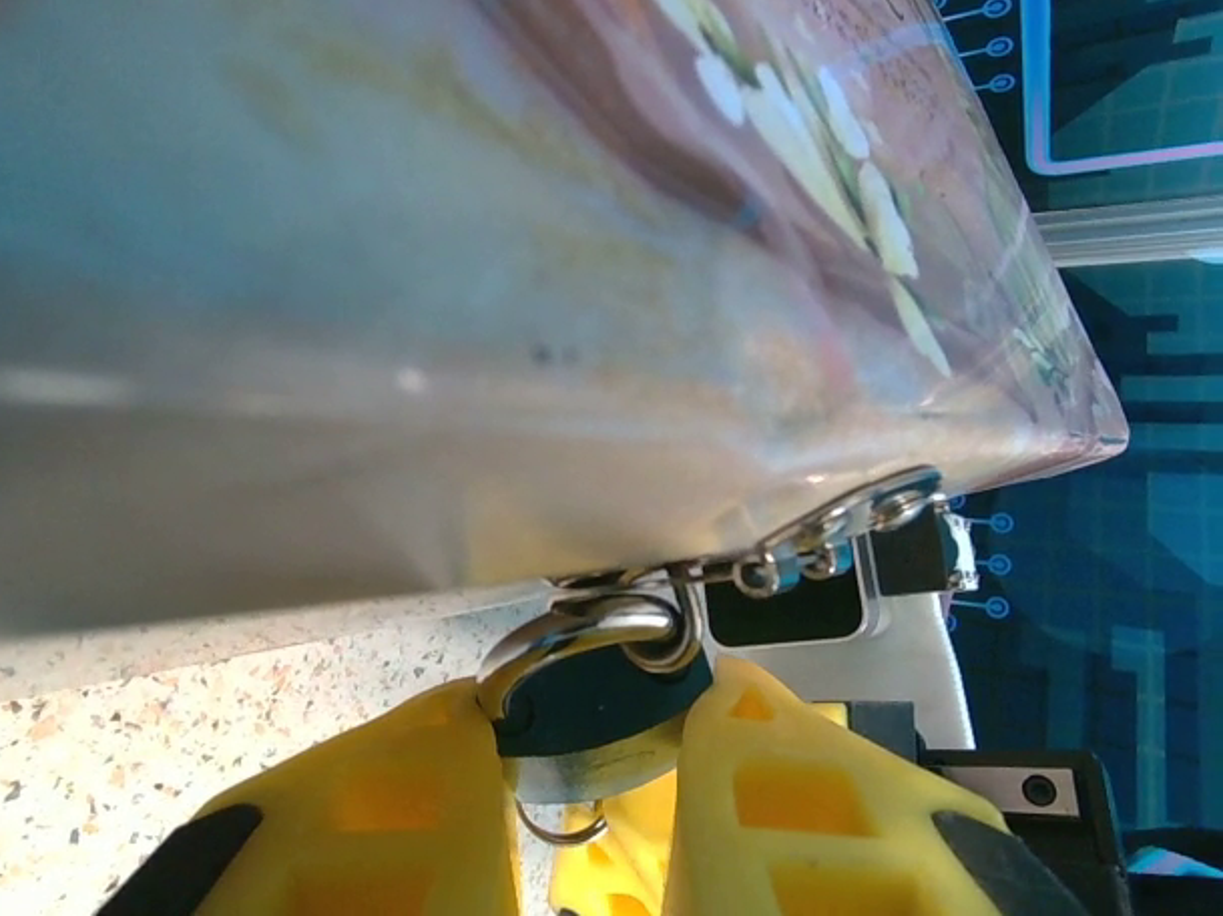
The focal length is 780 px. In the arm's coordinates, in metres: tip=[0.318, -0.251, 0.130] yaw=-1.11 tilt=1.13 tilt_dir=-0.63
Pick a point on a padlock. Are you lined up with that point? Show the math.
Padlock: pixel (585, 700)
Spot straight below the gripper: (590, 720)
Error right in the picture ≈ -0.008 m
Error up in the picture ≈ 0.005 m
Picture right, in the arm's axes = (cos(yaw), sin(yaw)) = (cos(-1.11), sin(-1.11)) = (0.445, -0.896)
Picture up, in the arm's axes = (-sin(yaw), cos(yaw)) = (0.896, 0.445)
Move = error right × picture right + error up × picture up = -0.008 × (0.445, -0.896) + 0.005 × (0.896, 0.445) = (0.001, 0.009) m
New position = tip + move = (0.318, -0.251) + (0.001, 0.009) = (0.319, -0.242) m
Distance to move = √(0.001² + 0.009²) = 0.009 m
Lined up (within 0.02 m)? 0.009 < 0.02, so yes
